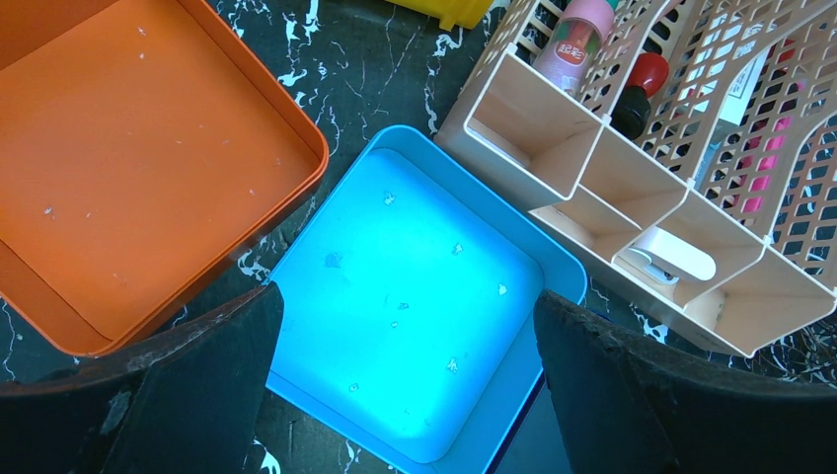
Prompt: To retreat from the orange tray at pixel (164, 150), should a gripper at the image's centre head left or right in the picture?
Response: right

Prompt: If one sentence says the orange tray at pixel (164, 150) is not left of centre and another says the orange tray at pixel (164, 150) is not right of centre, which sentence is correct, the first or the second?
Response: the second

